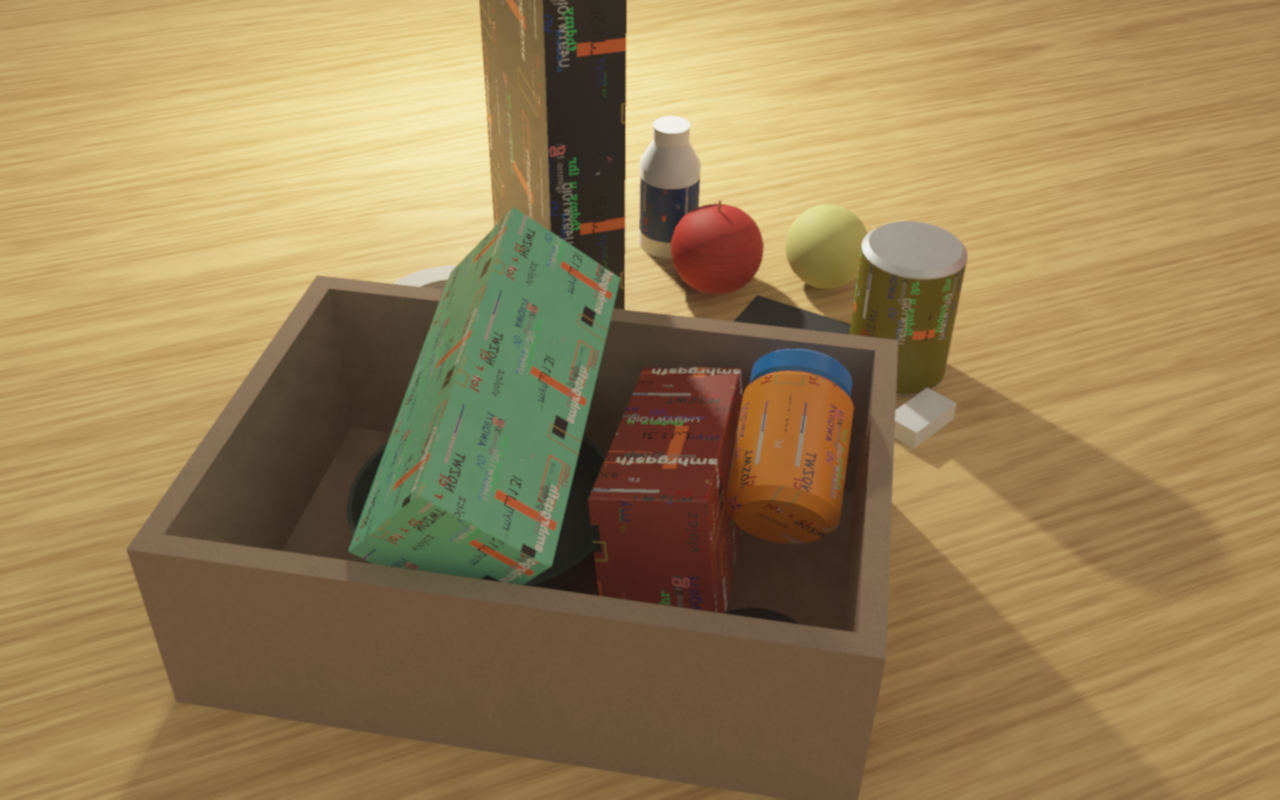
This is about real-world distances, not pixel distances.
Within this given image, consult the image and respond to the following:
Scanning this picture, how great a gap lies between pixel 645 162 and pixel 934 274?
0.940 ft

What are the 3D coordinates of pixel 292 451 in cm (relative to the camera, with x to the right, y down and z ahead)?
(-21.9, 3.2, 81.5)

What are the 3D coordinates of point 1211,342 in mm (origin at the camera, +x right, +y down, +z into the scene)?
(448, -45, 1015)

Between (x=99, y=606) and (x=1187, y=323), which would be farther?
(x=1187, y=323)

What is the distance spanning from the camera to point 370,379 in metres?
0.884

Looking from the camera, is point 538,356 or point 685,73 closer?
point 538,356

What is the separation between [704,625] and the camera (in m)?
0.618

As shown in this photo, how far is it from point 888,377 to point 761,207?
431mm

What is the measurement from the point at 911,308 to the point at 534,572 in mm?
388

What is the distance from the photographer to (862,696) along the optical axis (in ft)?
2.041

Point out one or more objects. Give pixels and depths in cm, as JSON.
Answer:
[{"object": "block", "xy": [922, 417], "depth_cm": 91.3}, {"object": "box", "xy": [670, 492], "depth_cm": 67.1}]

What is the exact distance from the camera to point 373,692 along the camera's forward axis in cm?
68.9

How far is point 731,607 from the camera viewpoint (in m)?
0.785

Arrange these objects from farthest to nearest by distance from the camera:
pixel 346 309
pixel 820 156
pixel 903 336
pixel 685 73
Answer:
pixel 685 73
pixel 820 156
pixel 903 336
pixel 346 309

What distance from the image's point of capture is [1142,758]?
705mm

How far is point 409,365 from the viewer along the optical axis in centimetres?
87.0

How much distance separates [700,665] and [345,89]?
0.920 meters

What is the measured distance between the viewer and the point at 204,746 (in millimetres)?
704
